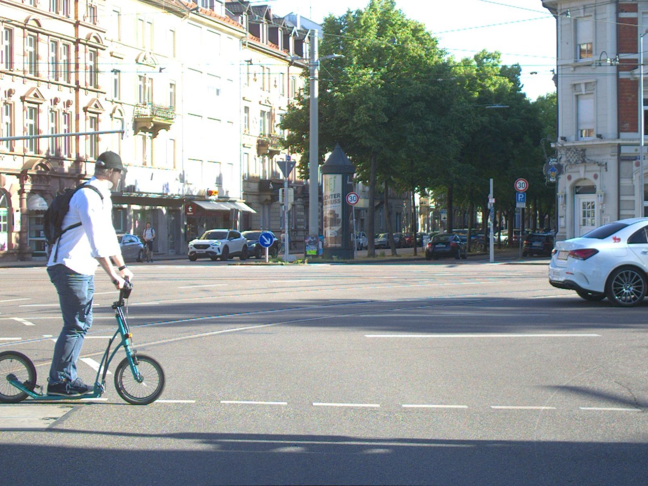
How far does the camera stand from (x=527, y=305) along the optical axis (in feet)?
74.0

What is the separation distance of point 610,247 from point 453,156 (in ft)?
158

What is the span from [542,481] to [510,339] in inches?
345

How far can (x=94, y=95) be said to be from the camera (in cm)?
7350

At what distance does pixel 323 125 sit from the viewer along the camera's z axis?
202 ft

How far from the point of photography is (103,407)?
1055 centimetres

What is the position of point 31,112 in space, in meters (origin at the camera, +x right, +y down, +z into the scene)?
(-14.23, -6.30, 67.43)

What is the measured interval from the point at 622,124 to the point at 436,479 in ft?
169

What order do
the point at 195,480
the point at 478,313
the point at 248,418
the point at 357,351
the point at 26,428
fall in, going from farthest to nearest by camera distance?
the point at 478,313 > the point at 357,351 > the point at 248,418 > the point at 26,428 > the point at 195,480

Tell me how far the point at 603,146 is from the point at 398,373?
154 ft

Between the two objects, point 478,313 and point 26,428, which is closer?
point 26,428

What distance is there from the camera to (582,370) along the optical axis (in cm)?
1355

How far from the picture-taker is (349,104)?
225ft

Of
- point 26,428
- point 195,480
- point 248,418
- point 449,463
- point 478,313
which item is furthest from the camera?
point 478,313

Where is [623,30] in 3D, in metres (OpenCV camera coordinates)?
(12.38, -8.73, 57.51)

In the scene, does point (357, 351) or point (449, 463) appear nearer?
point (449, 463)

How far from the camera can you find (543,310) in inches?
853

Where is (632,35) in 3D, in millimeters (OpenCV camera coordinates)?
(12764, -8539, 57541)

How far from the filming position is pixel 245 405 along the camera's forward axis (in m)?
10.8

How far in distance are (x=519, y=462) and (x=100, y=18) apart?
68212 mm

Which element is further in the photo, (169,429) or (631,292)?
(631,292)

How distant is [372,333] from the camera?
57.0ft

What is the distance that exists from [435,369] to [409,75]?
2267 inches
